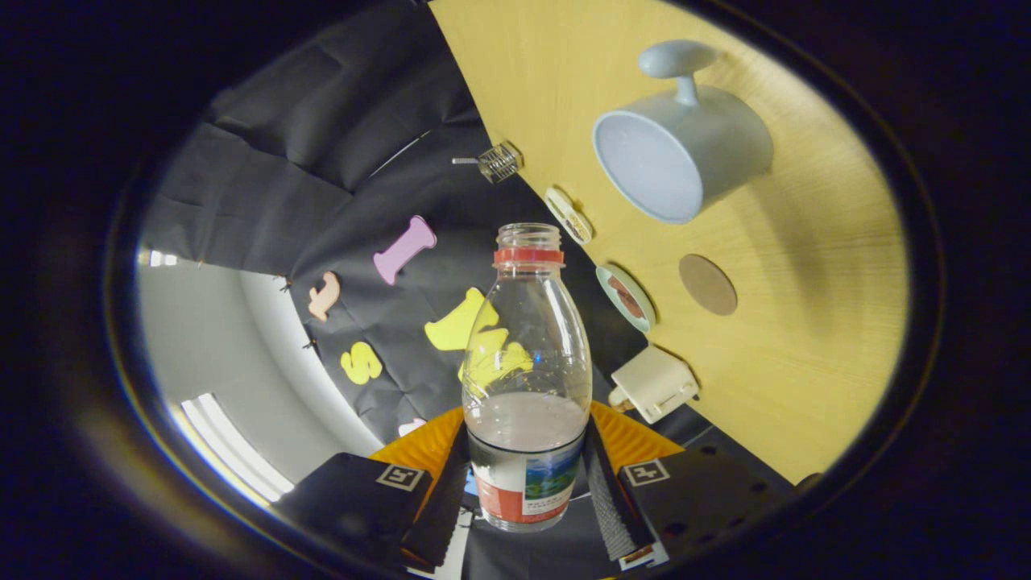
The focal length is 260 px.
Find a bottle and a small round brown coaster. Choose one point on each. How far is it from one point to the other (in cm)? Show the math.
Bottle: pixel (524, 373), depth ≈ 9.6 cm
Small round brown coaster: pixel (706, 283), depth ≈ 25.5 cm
Offset in the image plane ≈ 22.1 cm
Depth offset = 25.5 − 9.6 = 15.9 cm
Straight-line distance = √(offset in the image plane² + depth offset²) = √(22.1² + 15.9²) = 27.2 cm
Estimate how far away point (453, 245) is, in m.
0.888
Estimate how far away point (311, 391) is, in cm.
115.7
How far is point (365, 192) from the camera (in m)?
0.924
